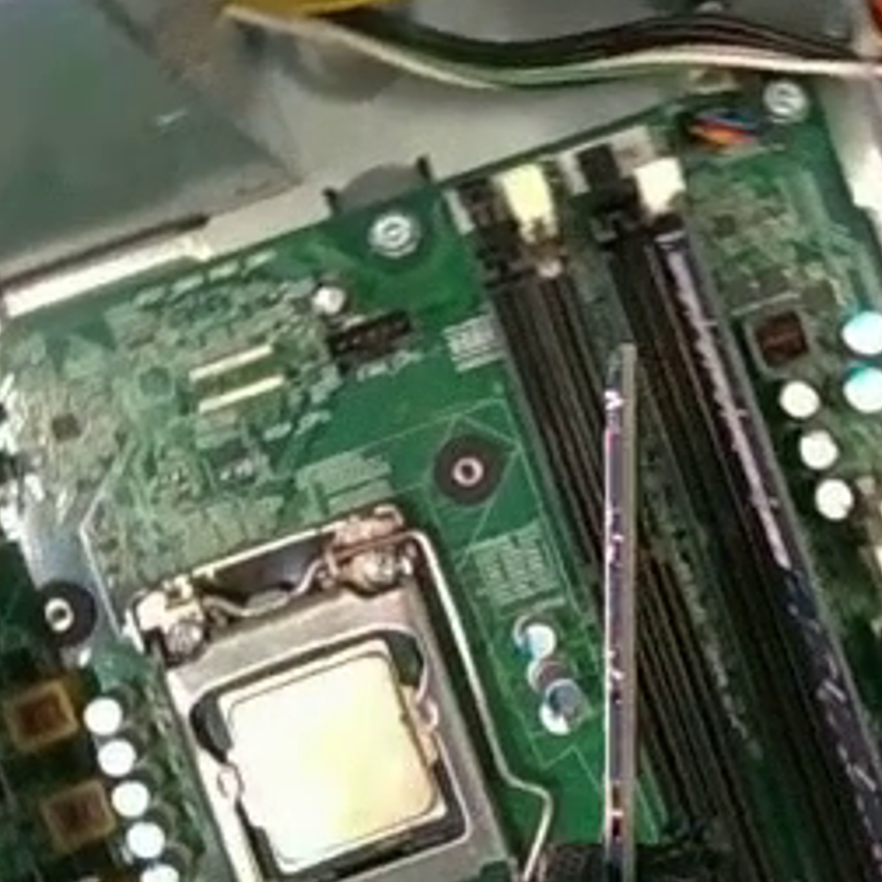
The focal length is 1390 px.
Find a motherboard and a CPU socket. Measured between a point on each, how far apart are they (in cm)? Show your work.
Motherboard: pixel (110, 680), depth ~ 23.9 cm
CPU socket: pixel (320, 698), depth ~ 23.6 cm
Difference across the image ~ 3.7 cm
Depth difference = 23.9 - 23.6 = 0.3 cm
Total distance = sqrt(difference across the image**2 + depth difference**2) = sqrt(3.7**2 + 0.3**2) = 3.7 cm
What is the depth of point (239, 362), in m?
0.243
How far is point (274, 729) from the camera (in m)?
0.235
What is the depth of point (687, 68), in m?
0.243
